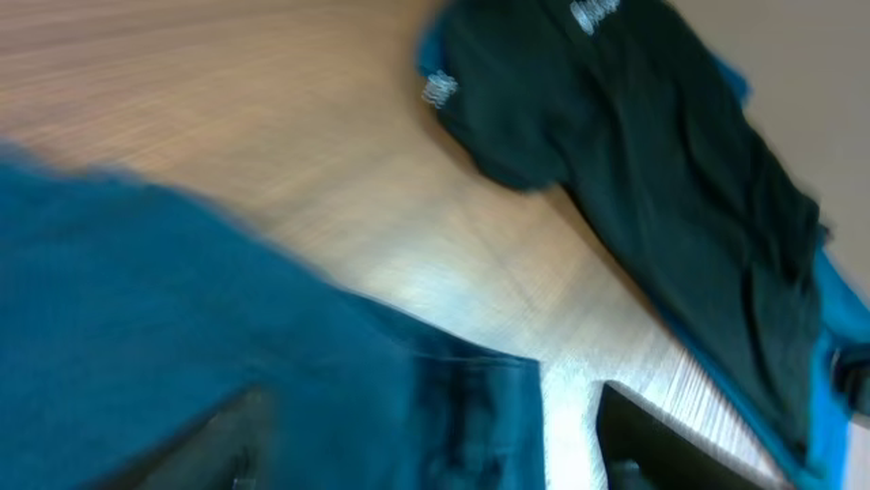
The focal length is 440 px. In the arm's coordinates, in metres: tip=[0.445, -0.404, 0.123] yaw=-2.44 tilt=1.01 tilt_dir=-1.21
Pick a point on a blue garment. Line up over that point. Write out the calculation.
Blue garment: at (165, 315)
Where the gripper would land: (297, 434)
Gap right in the image: about -0.064 m
Gap up in the image: about 0.045 m
Image right, in the arm's axes = (cos(yaw), sin(yaw)) = (cos(-2.44), sin(-2.44)) = (-0.764, -0.645)
Image up, in the arm's axes = (-sin(yaw), cos(yaw)) = (0.645, -0.764)
Move = gap right * image right + gap up * image up = -0.064 * (-0.764, -0.645) + 0.045 * (0.645, -0.764) = (0.078, 0.007) m
New position = tip + move = (0.445, -0.404) + (0.078, 0.007) = (0.523, -0.397) m
Length of the move = sqrt(0.078^2 + 0.007^2) = 0.078 m
Lined up already (within 0.02 m)? 0.078 >= 0.02, so no
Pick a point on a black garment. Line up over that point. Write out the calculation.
Black garment: at (600, 110)
Where the gripper would land: (297, 434)
Gap right in the image: about 0.221 m
Gap up in the image: about 0.272 m
Image right, in the arm's axes = (cos(yaw), sin(yaw)) = (cos(-2.44), sin(-2.44)) = (-0.764, -0.645)
Image up, in the arm's axes = (-sin(yaw), cos(yaw)) = (0.645, -0.764)
Move = gap right * image right + gap up * image up = 0.221 * (-0.764, -0.645) + 0.272 * (0.645, -0.764) = (0.007, -0.350) m
New position = tip + move = (0.445, -0.404) + (0.007, -0.350) = (0.452, -0.754) m
Length of the move = sqrt(0.007^2 + (-0.350)^2) = 0.350 m
Lined up already (within 0.02 m)? 0.350 >= 0.02, so no
